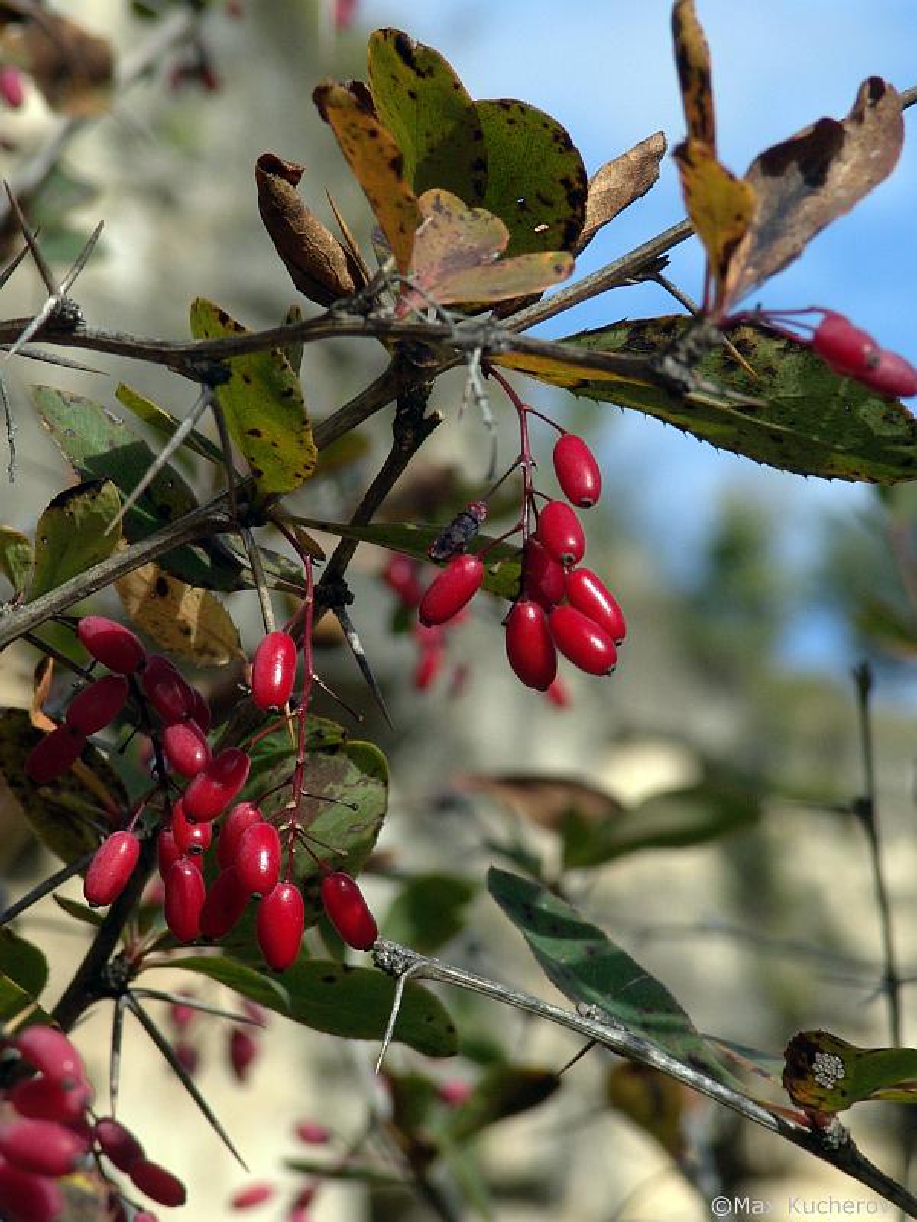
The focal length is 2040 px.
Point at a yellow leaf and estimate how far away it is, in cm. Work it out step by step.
Pixel: (373, 164)
Opposite edges: (336, 84), (410, 261)
Size in pixels = sqrt((410 - 336)^2 + (261 - 84)^2) = 192 px
Real size ≈ 1.9 cm
Distance from the camera = focal length * real size / size in pixels = 2040 * 1.9 / 192 = 20.2 cm
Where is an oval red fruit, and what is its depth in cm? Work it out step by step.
Pixel: (531, 645)
Opposite edges: (520, 599), (540, 691)
Size in pixels = sqrt((540 - 520)^2 + (691 - 599)^2) = 94 px
Real size ≈ 1.0 cm
Distance from the camera = focal length * real size / size in pixels = 2040 * 1.0 / 94 = 21.7 cm
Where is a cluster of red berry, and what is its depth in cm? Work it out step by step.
Pixel: (197, 802)
Opposite edges: (84, 619), (295, 958)
Size in pixels = sqrt((295 - 84)^2 + (958 - 619)^2) = 399 px
Real size ≈ 4.3 cm
Distance from the camera = focal length * real size / size in pixels = 2040 * 4.3 / 399 = 22.0 cm
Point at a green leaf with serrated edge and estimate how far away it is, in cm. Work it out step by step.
Pixel: (340, 999)
Opposite edges: (171, 960), (456, 1033)
Size in pixels = sqrt((456 - 171)^2 + (1033 - 960)^2) = 294 px
Real size ≈ 3.5 cm
Distance from the camera = focal length * real size / size in pixels = 2040 * 3.5 / 294 = 24.3 cm
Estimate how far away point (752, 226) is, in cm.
19.6
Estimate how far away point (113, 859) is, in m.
0.222
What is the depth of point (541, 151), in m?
0.226
